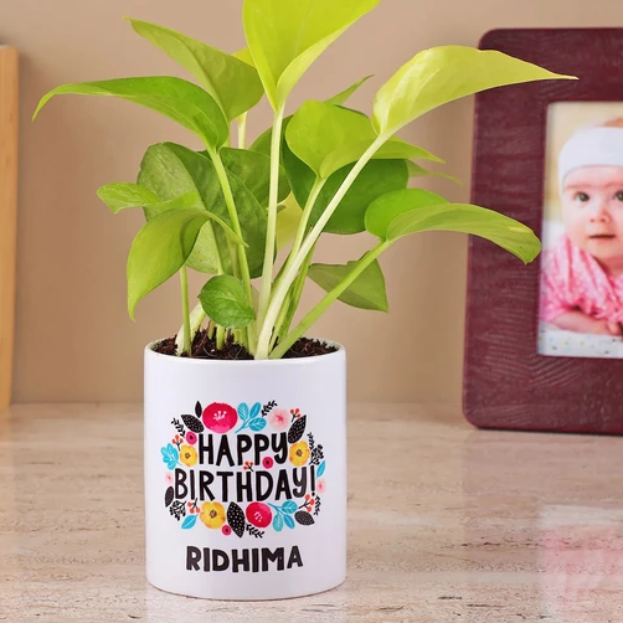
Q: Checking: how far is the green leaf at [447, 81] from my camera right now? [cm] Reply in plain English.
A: About 67.4 cm.
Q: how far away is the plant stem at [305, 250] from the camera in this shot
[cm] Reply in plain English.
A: About 71.8 cm.
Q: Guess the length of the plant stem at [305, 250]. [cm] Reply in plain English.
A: Roughly 10.3 cm.
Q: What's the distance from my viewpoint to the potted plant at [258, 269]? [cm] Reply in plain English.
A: Roughly 74.3 cm.
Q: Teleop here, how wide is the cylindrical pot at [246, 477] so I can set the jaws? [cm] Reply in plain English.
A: Somewhere near 8.0 cm.
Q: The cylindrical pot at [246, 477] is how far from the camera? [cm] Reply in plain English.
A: I'd estimate 70.2 cm.
